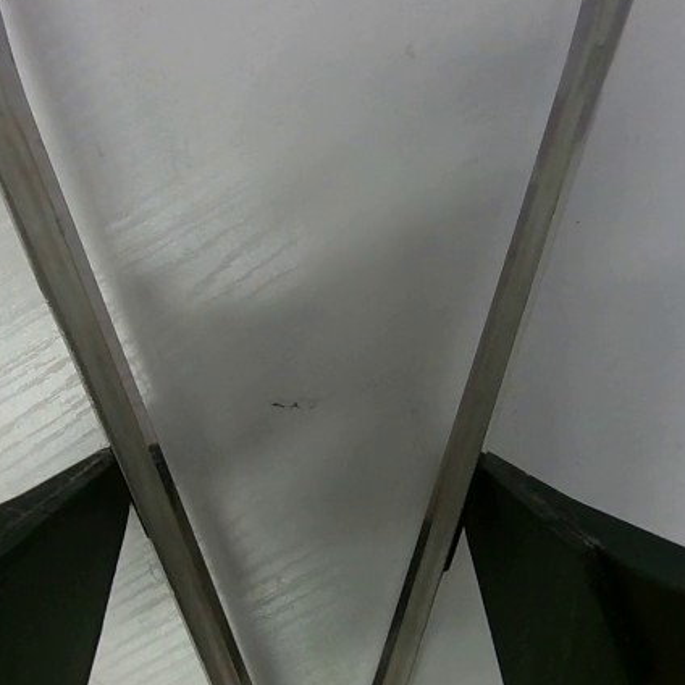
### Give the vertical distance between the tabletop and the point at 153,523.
Approximately 0.0 centimeters.

